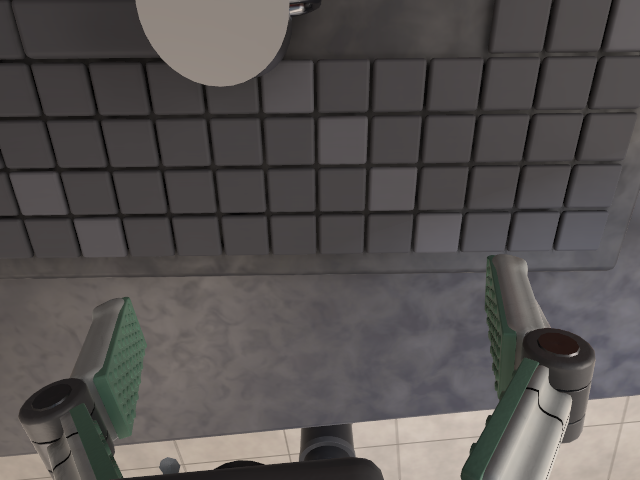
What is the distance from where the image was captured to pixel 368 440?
176.1 centimetres

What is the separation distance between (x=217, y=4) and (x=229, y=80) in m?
0.045

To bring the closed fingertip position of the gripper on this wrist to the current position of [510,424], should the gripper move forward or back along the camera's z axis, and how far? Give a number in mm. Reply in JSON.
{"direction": "back", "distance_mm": 77}

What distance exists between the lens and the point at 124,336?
0.137m

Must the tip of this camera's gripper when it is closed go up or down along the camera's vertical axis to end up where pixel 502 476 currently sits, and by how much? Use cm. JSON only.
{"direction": "down", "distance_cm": 1.9}

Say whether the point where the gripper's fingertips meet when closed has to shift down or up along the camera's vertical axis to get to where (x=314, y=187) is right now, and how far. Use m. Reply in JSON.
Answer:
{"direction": "up", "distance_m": 0.080}

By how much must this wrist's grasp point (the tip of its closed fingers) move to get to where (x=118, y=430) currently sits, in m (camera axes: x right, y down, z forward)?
(-0.056, 0.033, -0.039)

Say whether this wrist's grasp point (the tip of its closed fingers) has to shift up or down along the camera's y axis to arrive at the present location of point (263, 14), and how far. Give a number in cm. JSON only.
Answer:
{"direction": "up", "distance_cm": 17.1}

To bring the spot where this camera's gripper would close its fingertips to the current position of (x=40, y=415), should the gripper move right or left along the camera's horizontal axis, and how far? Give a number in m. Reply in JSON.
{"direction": "left", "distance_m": 0.066}

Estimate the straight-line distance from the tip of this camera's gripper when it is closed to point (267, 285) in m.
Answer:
0.339

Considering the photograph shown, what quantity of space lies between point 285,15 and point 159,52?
0.287 ft

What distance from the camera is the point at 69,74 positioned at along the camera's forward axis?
0.365m

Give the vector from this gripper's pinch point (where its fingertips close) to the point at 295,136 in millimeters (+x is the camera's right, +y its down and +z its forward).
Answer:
(-20, -128, 232)

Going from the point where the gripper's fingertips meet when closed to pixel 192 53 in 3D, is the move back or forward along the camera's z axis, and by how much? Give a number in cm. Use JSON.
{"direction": "forward", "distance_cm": 10.3}

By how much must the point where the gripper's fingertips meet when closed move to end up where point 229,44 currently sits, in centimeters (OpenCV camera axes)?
(-5.6, -15.5, 10.1)

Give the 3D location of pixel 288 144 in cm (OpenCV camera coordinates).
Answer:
(-3.2, -9.6, 39.1)

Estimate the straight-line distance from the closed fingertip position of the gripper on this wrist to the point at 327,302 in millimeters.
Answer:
347

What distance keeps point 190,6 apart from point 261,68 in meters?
0.057

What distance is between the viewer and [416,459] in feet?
5.943

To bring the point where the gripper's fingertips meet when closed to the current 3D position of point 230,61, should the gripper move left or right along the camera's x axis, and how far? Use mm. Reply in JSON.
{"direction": "left", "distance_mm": 56}
